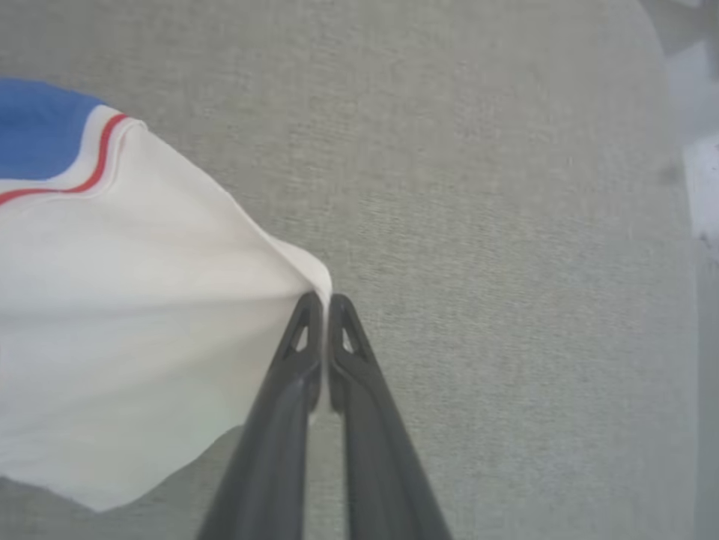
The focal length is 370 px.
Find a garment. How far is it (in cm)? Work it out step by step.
Position in the image: (65, 289)
Opposite edges: (80, 94), (80, 502)
Apparent size = 502 - 94 = 408 px
Physical size ~ 15.3 cm
Depth = focal length * physical size / apparent size = 370 * 15.3 / 408 = 13.9 cm
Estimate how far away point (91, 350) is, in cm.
13.2
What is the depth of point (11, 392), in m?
0.12
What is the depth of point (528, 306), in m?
0.19
